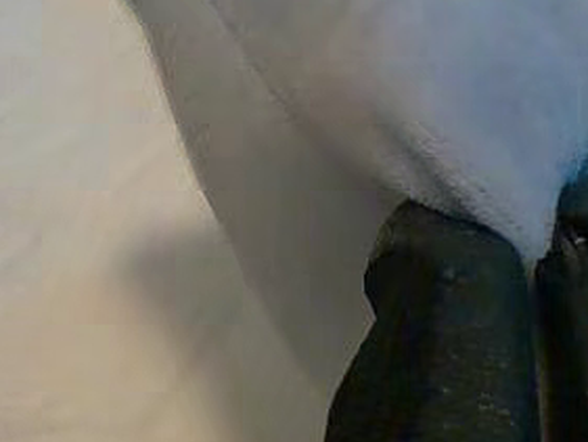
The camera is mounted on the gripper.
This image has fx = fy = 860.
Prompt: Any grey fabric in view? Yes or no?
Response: yes

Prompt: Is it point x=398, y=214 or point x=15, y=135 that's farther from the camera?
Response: point x=15, y=135

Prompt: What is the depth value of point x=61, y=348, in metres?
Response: about 0.379 m

